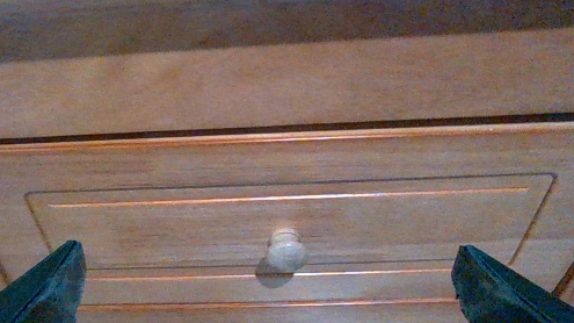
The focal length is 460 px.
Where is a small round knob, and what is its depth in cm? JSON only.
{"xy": [288, 252], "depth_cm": 25.3}
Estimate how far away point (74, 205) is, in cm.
26.0
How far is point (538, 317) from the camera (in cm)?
7.7
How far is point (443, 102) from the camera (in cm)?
21.0
